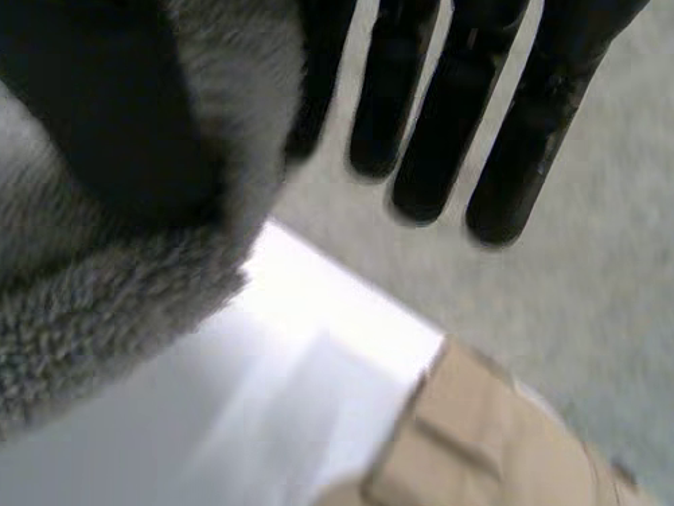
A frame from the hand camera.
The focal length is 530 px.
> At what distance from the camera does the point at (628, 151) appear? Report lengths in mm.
approximately 545 millimetres
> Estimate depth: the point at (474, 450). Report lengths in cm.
approximately 27.0 centimetres
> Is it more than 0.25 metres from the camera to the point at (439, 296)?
yes
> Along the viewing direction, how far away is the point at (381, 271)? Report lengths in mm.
approximately 625 millimetres
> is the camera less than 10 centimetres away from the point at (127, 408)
no
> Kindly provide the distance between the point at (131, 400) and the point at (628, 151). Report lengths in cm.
approximately 52.1 centimetres
